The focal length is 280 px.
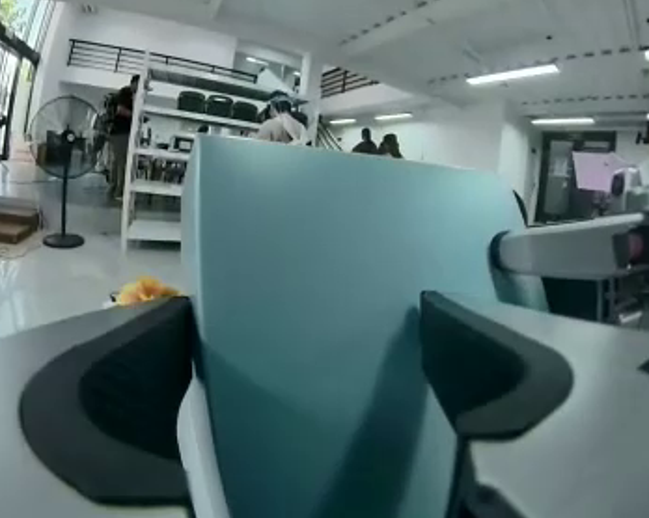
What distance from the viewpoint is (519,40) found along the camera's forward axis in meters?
2.274

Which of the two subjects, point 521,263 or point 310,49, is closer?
point 521,263

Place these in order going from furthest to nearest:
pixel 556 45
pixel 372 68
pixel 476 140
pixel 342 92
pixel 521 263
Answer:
pixel 342 92
pixel 476 140
pixel 372 68
pixel 556 45
pixel 521 263

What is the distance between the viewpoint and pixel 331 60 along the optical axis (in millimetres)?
3218

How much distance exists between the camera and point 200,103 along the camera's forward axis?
237.2 cm

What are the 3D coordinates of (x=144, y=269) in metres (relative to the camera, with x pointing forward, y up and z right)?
(2.266, -0.169, -1.553)

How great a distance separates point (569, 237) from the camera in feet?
0.449

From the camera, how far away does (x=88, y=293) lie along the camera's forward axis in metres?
1.701

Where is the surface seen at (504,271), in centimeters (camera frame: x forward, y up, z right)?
(16.6, -1.3, 11.2)

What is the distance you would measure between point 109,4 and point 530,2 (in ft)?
14.850

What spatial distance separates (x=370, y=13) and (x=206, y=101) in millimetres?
2096

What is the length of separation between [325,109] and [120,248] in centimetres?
503.1

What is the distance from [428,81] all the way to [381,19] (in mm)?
2120

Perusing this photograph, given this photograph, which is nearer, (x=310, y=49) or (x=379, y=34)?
(x=379, y=34)

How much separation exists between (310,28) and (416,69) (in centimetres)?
198.5

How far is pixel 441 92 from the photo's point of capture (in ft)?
13.812

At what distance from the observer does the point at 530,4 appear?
5.232 feet

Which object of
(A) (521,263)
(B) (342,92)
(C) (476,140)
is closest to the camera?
(A) (521,263)

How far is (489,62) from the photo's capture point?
9.892 ft

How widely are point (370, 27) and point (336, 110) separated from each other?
290.8 centimetres

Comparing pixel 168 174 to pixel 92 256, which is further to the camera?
pixel 168 174

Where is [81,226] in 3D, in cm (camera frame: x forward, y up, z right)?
(273.7, 18.6, -288.5)

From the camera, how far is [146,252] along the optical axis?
2581 mm
